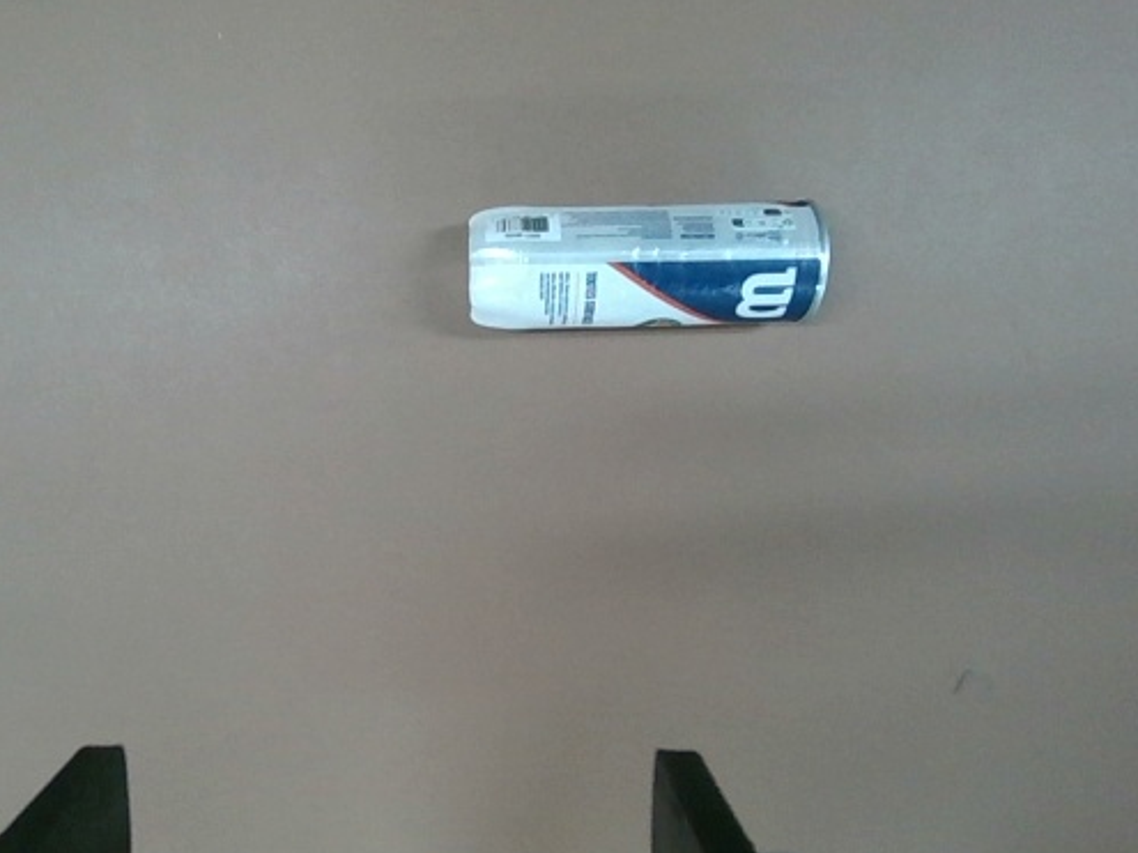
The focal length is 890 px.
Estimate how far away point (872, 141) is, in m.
0.579
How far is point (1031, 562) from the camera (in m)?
0.617
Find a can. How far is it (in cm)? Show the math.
Pixel: (732, 260)
Opposite edges: (469, 269), (828, 261)
Size in the image = √((828 − 469)² + (269 − 261)²) = 359 px
Actual size ≈ 20.9 cm
Depth = focal length × actual size ÷ size in the image = 890 × 20.9 ÷ 359 = 51.8 cm
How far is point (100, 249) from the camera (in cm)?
60.3
